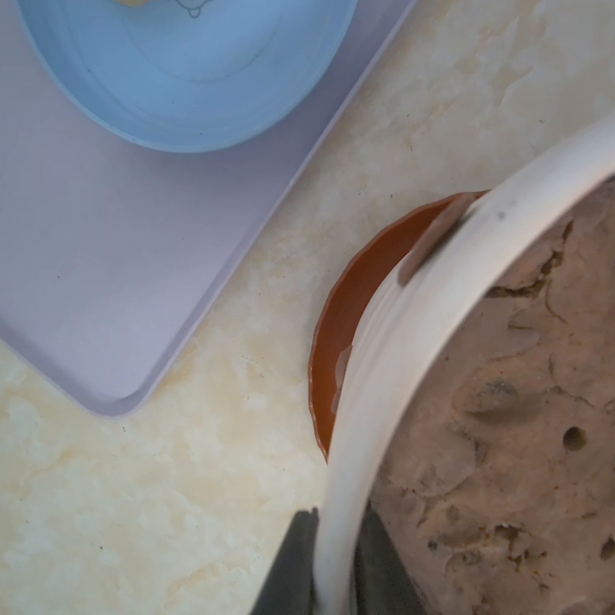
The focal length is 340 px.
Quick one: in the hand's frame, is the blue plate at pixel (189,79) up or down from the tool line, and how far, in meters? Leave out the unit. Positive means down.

-0.115

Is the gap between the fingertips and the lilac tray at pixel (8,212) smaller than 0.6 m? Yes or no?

yes

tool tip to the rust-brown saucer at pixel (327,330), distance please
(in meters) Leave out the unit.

0.120

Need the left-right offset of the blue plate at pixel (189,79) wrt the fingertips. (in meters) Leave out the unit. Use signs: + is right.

-0.078

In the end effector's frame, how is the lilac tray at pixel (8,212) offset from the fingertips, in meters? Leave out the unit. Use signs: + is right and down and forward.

-0.206, -0.046, 0.169

